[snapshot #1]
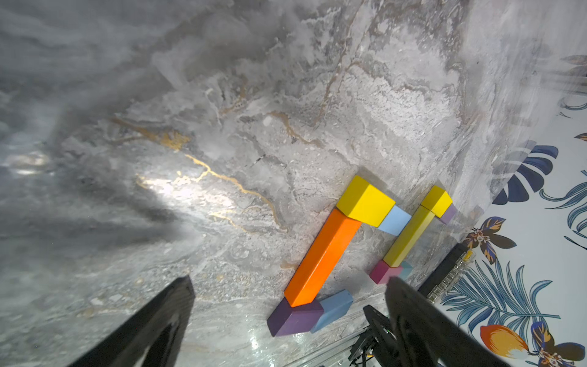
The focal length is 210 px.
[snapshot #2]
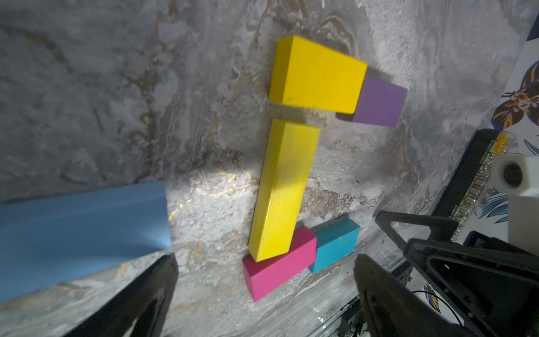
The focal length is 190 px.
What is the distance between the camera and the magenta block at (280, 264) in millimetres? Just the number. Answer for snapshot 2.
141
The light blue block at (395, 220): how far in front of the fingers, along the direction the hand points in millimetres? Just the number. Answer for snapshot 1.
107
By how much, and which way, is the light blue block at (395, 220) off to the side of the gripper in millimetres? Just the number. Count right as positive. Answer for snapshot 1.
+111
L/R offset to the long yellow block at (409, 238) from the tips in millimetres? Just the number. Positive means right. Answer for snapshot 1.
+163
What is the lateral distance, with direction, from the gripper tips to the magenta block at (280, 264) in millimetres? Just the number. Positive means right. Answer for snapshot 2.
+11
